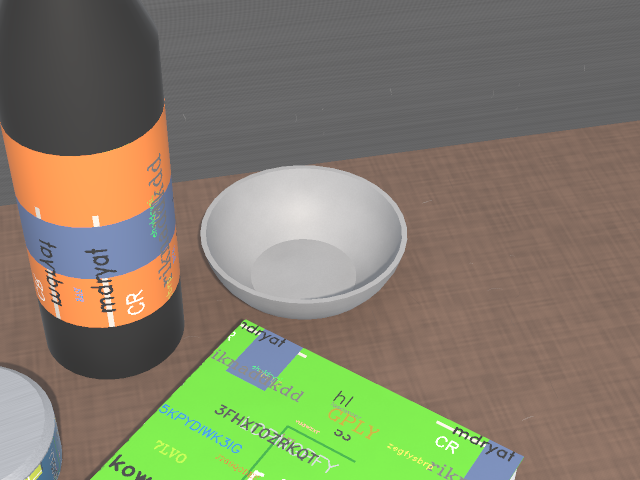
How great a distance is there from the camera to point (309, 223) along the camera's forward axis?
27.06 inches

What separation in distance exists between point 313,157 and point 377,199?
1.194 ft

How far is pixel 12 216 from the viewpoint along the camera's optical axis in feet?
2.305

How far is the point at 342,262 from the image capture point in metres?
0.671

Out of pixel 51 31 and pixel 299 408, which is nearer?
pixel 51 31

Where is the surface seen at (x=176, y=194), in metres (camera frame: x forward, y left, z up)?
(0.721, 0.090, 0.029)

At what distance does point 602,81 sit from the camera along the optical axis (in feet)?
3.427

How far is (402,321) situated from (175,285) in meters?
0.131

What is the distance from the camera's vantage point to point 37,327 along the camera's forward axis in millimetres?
635

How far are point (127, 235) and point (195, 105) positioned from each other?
427mm

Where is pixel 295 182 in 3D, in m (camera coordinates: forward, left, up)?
(0.684, 0.015, 0.034)

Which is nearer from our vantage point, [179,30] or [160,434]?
[160,434]

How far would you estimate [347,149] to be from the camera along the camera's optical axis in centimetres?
102.8

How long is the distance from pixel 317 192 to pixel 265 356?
13.7 cm

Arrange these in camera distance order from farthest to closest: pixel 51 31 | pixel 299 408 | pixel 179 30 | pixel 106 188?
pixel 179 30 > pixel 299 408 > pixel 106 188 > pixel 51 31

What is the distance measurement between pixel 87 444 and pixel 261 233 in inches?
6.69

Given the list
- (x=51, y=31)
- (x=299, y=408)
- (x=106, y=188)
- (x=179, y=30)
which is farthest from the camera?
(x=179, y=30)

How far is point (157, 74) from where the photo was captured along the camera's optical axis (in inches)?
20.29

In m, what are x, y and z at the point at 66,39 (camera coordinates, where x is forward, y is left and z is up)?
(0.476, 0.105, 0.083)

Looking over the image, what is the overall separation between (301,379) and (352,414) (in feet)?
0.109

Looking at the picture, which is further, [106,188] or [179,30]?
[179,30]

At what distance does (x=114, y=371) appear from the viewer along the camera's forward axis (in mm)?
604

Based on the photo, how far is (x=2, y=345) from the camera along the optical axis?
62.4 cm
